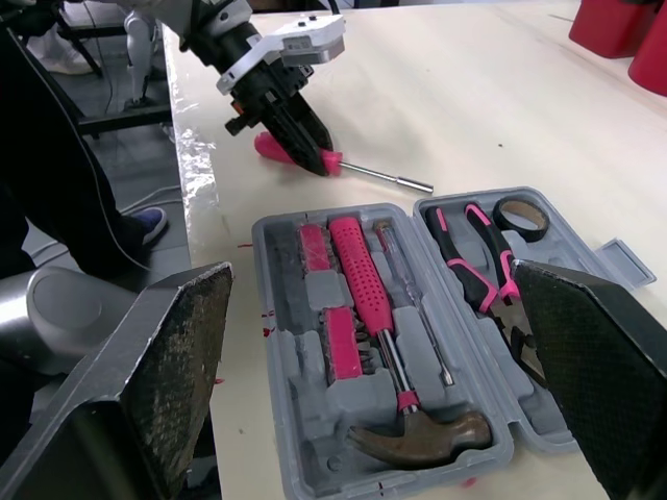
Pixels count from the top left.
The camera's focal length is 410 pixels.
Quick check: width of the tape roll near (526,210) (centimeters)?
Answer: 4.3 cm.
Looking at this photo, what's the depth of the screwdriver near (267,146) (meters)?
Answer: 0.372 m.
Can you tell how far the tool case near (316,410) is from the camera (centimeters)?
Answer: 22.1 cm.
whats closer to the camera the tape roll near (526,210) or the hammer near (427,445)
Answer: The hammer.
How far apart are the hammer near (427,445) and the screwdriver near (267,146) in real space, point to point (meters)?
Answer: 0.279 m.
